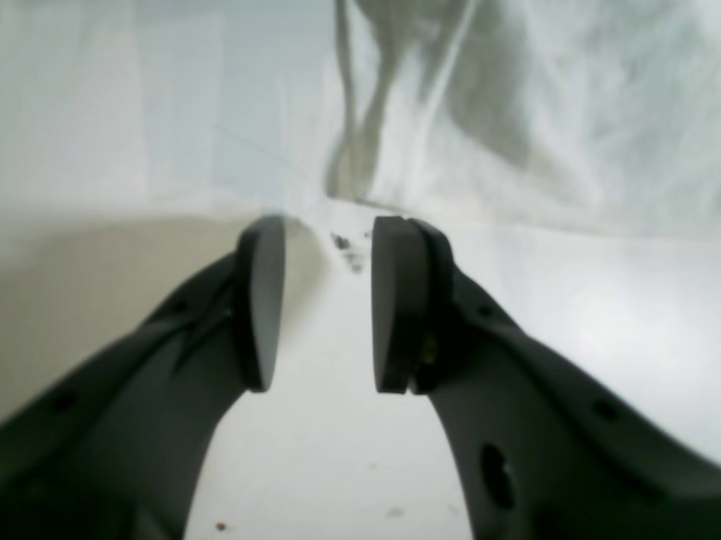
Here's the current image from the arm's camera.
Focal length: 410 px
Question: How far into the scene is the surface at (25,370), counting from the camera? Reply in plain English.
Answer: The estimated depth of the surface at (25,370) from the camera is 0.117 meters.

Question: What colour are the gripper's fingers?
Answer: Black

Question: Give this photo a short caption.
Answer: Open gripper near pale fabric

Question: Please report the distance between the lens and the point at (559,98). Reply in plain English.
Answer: The camera is separated from the point at (559,98) by 0.158 meters.

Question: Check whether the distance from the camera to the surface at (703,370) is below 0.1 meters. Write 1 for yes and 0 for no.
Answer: 0

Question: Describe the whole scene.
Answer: Two gripper fingers reach in from the bottom corners, held apart over a pale, flat surface. A piece of light, wrinkled cloth lies across the upper right, with its corner just beyond the fingers. The surface has a few small dark marks, and a soft shadow falls on the left.

